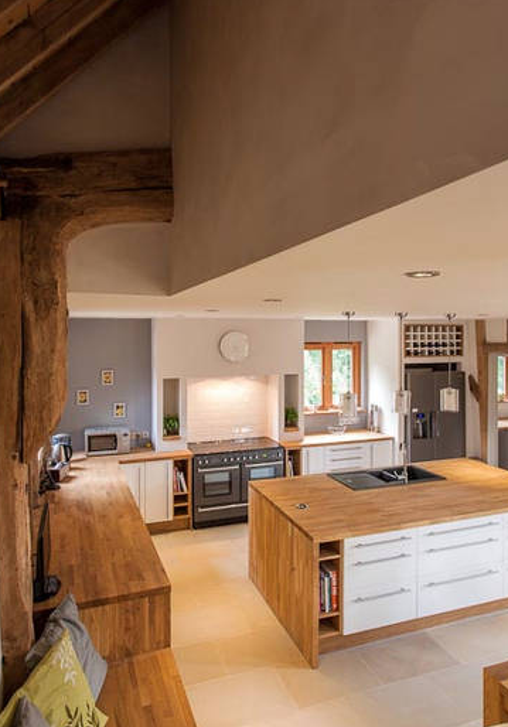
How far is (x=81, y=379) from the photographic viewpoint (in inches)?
192

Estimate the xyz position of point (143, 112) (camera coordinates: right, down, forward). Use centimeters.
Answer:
(-43, -98, 193)

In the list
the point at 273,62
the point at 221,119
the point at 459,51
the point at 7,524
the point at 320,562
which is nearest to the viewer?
the point at 459,51

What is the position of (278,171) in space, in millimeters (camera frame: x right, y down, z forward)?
(43, -345, 893)

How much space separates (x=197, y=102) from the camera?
146cm

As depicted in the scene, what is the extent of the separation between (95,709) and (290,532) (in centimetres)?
159

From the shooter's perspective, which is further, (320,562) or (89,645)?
(320,562)

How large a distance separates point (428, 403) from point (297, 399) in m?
1.42

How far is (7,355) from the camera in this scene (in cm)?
172

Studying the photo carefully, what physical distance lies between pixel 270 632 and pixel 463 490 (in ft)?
5.22

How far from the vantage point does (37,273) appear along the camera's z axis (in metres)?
1.74

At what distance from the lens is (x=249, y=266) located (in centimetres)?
110

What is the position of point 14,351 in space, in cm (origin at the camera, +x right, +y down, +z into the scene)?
(-82, -4, 173)

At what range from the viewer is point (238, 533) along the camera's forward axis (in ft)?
15.6

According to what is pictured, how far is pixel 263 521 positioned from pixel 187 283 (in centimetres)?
239

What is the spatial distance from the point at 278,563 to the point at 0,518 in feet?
6.77

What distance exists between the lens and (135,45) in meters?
1.92

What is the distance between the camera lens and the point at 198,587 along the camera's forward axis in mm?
3800

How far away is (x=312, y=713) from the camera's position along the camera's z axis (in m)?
2.47

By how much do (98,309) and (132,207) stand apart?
5.86 ft

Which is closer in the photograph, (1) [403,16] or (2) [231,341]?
(1) [403,16]

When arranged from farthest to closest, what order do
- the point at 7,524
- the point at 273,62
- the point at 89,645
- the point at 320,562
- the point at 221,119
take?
1. the point at 320,562
2. the point at 89,645
3. the point at 7,524
4. the point at 221,119
5. the point at 273,62

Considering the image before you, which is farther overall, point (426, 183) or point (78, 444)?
point (78, 444)
